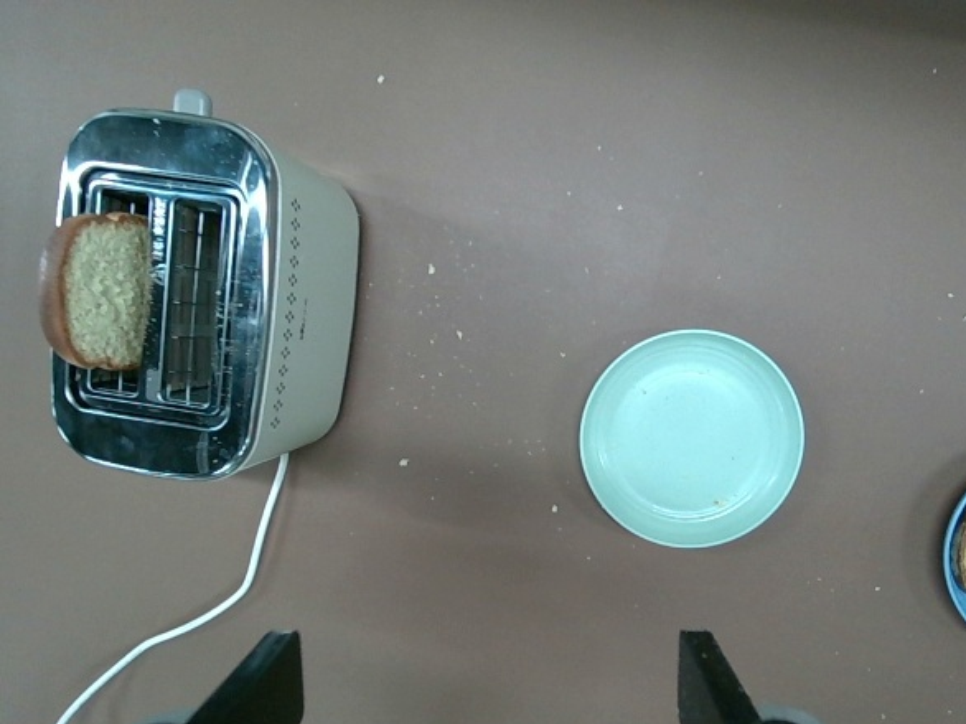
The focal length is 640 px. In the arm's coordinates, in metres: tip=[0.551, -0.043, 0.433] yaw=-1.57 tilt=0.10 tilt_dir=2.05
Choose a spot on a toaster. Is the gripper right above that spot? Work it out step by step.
Toaster: at (236, 386)
Spot straight below the gripper: (565, 405)
Gap right in the image ~ -0.215 m
Gap up in the image ~ 0.040 m
Image right, in the arm's axes = (cos(yaw), sin(yaw)) = (cos(-1.57), sin(-1.57)) = (0.001, -1.000)
Image up, in the arm's axes = (-sin(yaw), cos(yaw)) = (1.000, 0.001)
Move = gap right * image right + gap up * image up = -0.215 * (0.001, -1.000) + 0.040 * (1.000, 0.001) = (0.040, 0.215) m
Goal = tip + move = (0.551, -0.043) + (0.040, 0.215) = (0.591, 0.172) m
Length of the move = sqrt(0.040**2 + 0.215**2) = 0.219 m
Lined up (within 0.02 m)? 0.219 >= 0.02, so no
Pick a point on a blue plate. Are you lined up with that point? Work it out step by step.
Blue plate: at (689, 436)
Spot straight below the gripper: (565, 405)
Gap right in the image ~ 0.114 m
Gap up in the image ~ -0.029 m
Image right, in the arm's axes = (cos(yaw), sin(yaw)) = (cos(-1.57), sin(-1.57)) = (0.001, -1.000)
Image up, in the arm's axes = (-sin(yaw), cos(yaw)) = (1.000, 0.001)
Move = gap right * image right + gap up * image up = 0.114 * (0.001, -1.000) + (-0.029) * (1.000, 0.001) = (-0.029, -0.114) m
Goal = tip + move = (0.551, -0.043) + (-0.029, -0.114) = (0.522, -0.157) m
Length of the move = sqrt((-0.029)**2 + (-0.114)**2) = 0.118 m
Lined up (within 0.02 m)? 0.118 >= 0.02, so no
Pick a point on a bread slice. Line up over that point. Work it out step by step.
Bread slice: at (96, 254)
Spot straight below the gripper: (565, 405)
Gap right in the image ~ -0.292 m
Gap up in the image ~ 0.129 m
Image right, in the arm's axes = (cos(yaw), sin(yaw)) = (cos(-1.57), sin(-1.57)) = (0.001, -1.000)
Image up, in the arm's axes = (-sin(yaw), cos(yaw)) = (1.000, 0.001)
Move = gap right * image right + gap up * image up = -0.292 * (0.001, -1.000) + 0.129 * (1.000, 0.001) = (0.129, 0.292) m
Goal = tip + move = (0.551, -0.043) + (0.129, 0.292) = (0.680, 0.249) m
Length of the move = sqrt(0.129**2 + 0.292**2) = 0.319 m
Already lined up (within 0.02 m)? 0.319 >= 0.02, so no
